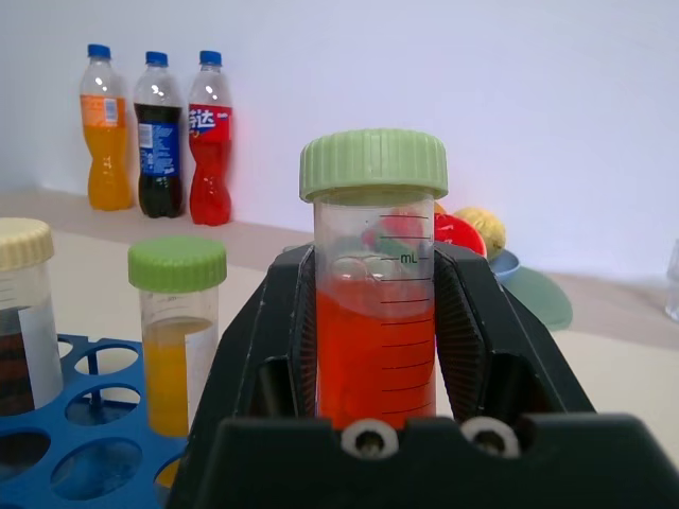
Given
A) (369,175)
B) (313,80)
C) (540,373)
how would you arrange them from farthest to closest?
(313,80) > (369,175) > (540,373)

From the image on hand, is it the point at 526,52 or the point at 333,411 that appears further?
the point at 526,52

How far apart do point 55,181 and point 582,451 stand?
93.5 centimetres

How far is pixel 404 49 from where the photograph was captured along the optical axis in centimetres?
56.4

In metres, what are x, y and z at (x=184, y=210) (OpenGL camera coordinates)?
(-0.252, 0.071, -0.704)

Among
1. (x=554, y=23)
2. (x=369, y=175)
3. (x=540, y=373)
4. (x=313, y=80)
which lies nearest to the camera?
(x=540, y=373)

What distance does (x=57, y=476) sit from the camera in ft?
0.483

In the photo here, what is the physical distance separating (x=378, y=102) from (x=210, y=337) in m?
0.515

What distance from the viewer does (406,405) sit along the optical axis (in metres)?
0.097

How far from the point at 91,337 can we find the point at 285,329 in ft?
0.964

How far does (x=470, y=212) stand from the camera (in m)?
0.541

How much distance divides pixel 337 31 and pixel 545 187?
1.171 ft

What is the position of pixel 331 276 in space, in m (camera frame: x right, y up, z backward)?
(-0.001, -0.005, -0.098)

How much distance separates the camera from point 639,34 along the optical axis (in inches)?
19.40

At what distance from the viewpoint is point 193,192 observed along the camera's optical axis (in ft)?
2.146

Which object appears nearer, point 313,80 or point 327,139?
point 327,139

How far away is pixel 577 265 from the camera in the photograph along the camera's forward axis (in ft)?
1.917

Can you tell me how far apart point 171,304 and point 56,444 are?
0.069 m

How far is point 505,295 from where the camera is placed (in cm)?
7.6

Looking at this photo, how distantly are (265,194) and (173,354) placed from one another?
0.545 metres

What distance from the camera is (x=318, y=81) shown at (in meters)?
0.603

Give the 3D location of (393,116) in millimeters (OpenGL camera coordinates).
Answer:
(84, 194, -594)

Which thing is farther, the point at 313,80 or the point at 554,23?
the point at 313,80
